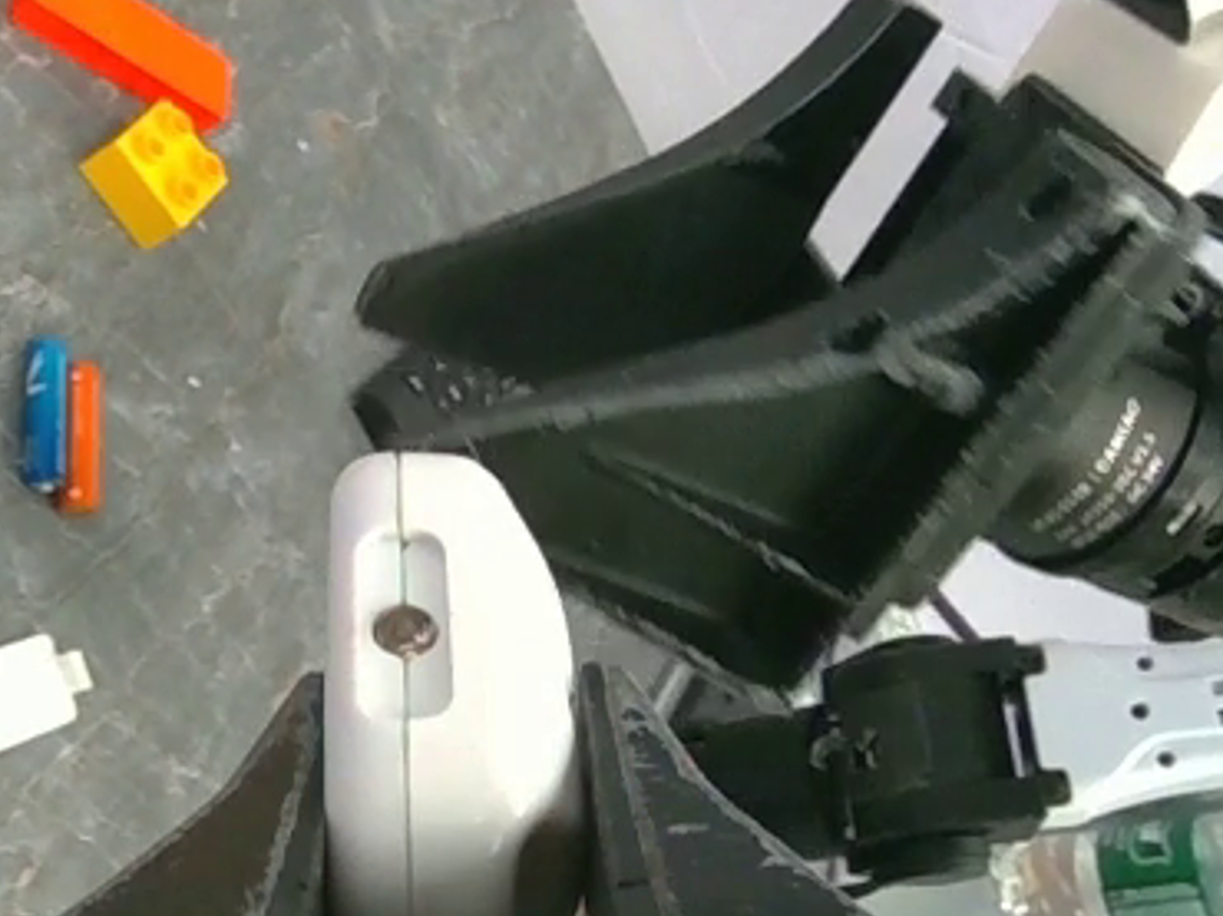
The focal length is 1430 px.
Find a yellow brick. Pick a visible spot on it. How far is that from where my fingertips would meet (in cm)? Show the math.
Where the fingertips would meet: pixel (467, 695), depth ≈ 14.9 cm
Yellow brick: pixel (157, 173), depth ≈ 42.6 cm
Ahead = object depth − fingertip depth = 42.6 − 14.9 = 27.7 cm
Right of the fingertips ≈ -9.6 cm
Down from the fingertips ≈ -12.1 cm
Total distance = √(ahead² + right² + down²) = √(27.7² + (-9.6)² + (-12.1)²) = 31.7 cm
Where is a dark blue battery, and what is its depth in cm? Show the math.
Location: (47, 388)
Edge pixels: (44, 338), (44, 494)
Size in pixels = 494 − 338 = 156 px
Physical size ≈ 4.3 cm
Depth = focal length × physical size ÷ size in pixels = 1430 × 4.3 ÷ 156 = 39.4 cm
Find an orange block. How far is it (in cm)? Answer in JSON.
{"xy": [67, 8], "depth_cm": 42.6}
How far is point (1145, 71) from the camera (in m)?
0.230
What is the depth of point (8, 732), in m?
0.356
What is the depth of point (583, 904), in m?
0.117
